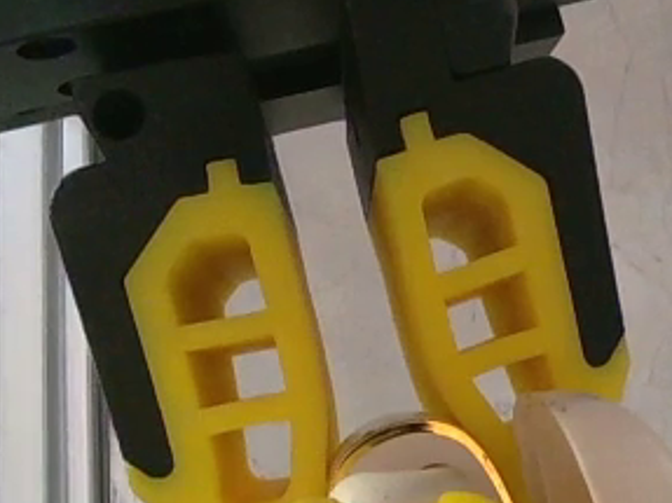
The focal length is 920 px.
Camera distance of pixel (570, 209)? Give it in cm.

10.9 cm.

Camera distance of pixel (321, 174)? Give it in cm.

39.8 cm.

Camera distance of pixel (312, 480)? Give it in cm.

11.4 cm.

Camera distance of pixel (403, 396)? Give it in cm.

38.0 cm.

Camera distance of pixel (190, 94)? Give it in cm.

10.8 cm.

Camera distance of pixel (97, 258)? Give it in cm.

11.0 cm.

